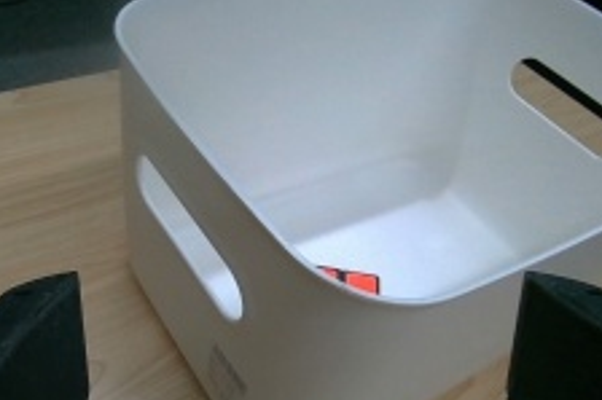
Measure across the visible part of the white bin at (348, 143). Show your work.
Real size ≈ 28.5 cm
Edge pixels: (144, 286), (588, 9)
Size in pixels = sqrt((588 - 144)^2 + (286 - 9)^2) = 523 px
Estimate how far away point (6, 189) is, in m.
0.365
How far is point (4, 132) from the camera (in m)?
0.397
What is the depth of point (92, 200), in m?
0.372
